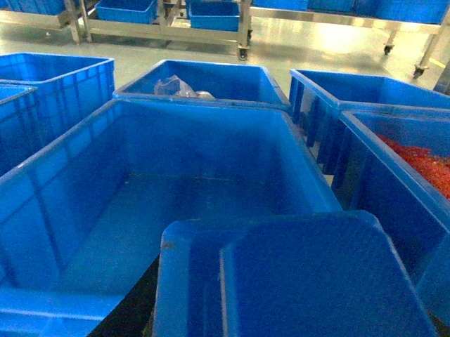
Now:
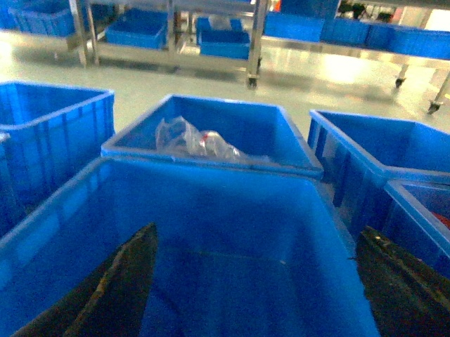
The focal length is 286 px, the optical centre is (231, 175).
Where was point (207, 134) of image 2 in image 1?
[199, 93]
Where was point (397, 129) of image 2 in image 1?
[369, 84]
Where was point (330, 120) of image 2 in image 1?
[306, 76]
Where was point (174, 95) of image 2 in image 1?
[168, 60]
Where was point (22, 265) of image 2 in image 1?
[71, 157]
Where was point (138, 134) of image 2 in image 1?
[139, 88]
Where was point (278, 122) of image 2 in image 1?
[260, 79]
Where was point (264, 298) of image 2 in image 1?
[245, 204]
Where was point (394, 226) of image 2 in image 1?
[345, 145]
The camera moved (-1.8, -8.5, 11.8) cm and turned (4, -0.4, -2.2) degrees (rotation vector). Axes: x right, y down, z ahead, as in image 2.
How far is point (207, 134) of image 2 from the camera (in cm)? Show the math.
Same point in image 1: (199, 93)
Lens distortion: small
Without the rotation = (199, 93) rotated by (-4, 0.4, 2.2) degrees = (204, 113)
Parallax in y = 113 - 134 = -21 px
Pixels from centre = 113 - 175 = -62 px
Depth = (focal length * move down - pixels from centre * move ahead) / parallax = (286 * (-8.5) - (-62) * 11.8) / (-21) = (-2431 - (-731.6)) / (-21) = -1699.4 / (-21) = 80.9 cm
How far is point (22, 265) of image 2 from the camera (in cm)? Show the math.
Same point in image 1: (71, 157)
Lens distortion: small
Without the rotation = (71, 157) rotated by (-4, 0.4, 2.2) degrees = (74, 171)
Parallax in y = 171 - 265 = -94 px
Pixels from centre = 171 - 175 = -4 px
Depth = (focal length * move down - pixels from centre * move ahead) / parallax = (286 * (-8.5) - (-4) * 11.8) / (-94) = (-2431 - (-47.2)) / (-94) = -2383.8 / (-94) = 25.4 cm
